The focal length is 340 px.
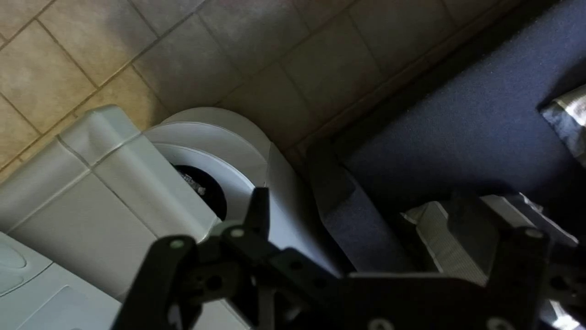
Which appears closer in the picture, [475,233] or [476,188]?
[475,233]

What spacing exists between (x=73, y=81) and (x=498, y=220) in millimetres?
1442

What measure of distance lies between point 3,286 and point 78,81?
106.3 centimetres

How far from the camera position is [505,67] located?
0.853 meters

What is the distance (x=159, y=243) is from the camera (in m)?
0.109

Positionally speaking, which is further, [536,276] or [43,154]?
[43,154]

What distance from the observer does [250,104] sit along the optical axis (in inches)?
49.46

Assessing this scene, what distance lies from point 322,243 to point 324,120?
1.791 ft

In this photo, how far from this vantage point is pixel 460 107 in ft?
2.887

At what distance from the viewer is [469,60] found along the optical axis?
90.4cm

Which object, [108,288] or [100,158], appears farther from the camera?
[108,288]

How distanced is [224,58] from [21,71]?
73.0cm

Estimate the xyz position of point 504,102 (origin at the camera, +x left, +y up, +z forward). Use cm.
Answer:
(-54.4, 16.6, 87.7)

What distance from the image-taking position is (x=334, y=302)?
0.077 meters

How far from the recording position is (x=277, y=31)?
117.7 cm

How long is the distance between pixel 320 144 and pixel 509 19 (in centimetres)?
65.9

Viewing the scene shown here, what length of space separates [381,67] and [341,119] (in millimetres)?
238

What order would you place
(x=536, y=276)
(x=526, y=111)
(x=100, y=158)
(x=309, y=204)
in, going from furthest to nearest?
(x=309, y=204) > (x=526, y=111) > (x=100, y=158) > (x=536, y=276)

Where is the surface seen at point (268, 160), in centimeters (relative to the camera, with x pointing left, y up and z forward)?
(8.4, 1.8, 104.2)

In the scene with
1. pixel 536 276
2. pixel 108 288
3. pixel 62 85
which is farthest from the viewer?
pixel 62 85

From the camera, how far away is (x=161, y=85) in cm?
121.9

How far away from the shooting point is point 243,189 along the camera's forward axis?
0.739 m

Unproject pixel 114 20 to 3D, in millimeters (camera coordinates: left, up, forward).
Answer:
(618, 498, 1149)
